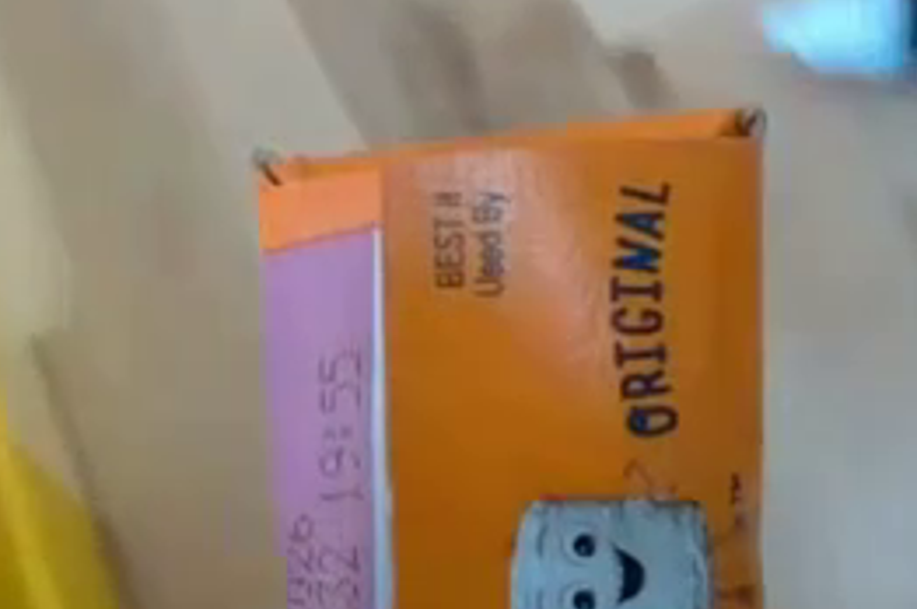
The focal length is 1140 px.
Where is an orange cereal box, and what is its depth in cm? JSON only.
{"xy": [512, 278], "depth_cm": 8.1}
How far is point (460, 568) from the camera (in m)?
0.08
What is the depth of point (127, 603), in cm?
24.7
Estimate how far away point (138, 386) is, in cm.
25.6
